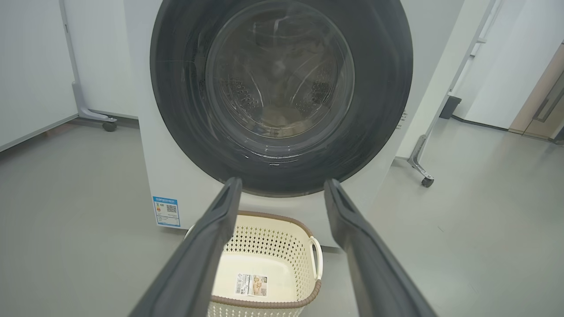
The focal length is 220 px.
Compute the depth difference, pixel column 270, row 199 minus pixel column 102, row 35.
about -38.8 cm
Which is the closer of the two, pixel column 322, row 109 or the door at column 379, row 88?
the door at column 379, row 88
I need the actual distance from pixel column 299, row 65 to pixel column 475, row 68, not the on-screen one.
about 361.7 cm
